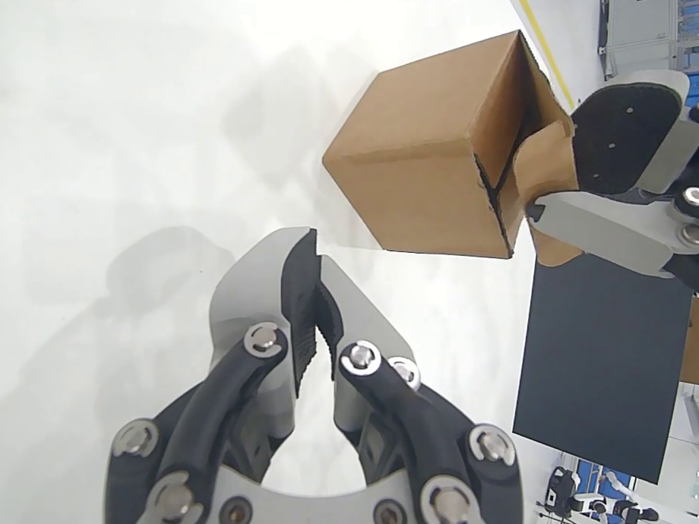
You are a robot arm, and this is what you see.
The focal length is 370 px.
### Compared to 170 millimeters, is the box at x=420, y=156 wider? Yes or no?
no

